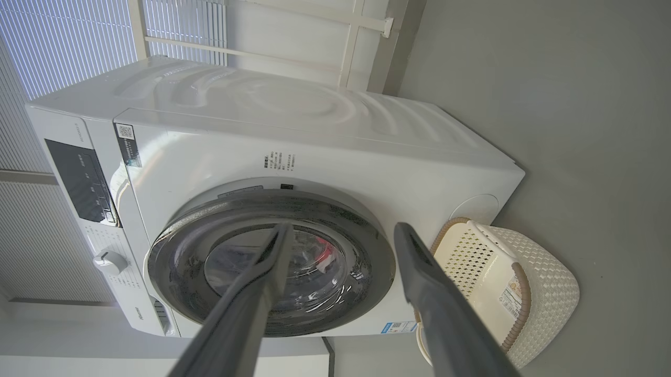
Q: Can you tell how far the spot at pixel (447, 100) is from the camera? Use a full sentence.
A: In this image, the depth of the spot at pixel (447, 100) is roughly 30.9 in.
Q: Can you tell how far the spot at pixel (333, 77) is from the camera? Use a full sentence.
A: In this image, the depth of the spot at pixel (333, 77) is roughly 49.3 in.
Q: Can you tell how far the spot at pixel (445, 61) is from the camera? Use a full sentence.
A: In this image, the depth of the spot at pixel (445, 61) is roughly 31.7 in.
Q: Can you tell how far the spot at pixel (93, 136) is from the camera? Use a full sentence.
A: In this image, the depth of the spot at pixel (93, 136) is roughly 13.7 in.
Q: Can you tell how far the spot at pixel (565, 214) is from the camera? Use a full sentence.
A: In this image, the depth of the spot at pixel (565, 214) is roughly 17.0 in.
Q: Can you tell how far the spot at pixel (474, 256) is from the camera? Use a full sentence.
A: In this image, the depth of the spot at pixel (474, 256) is roughly 22.6 in.
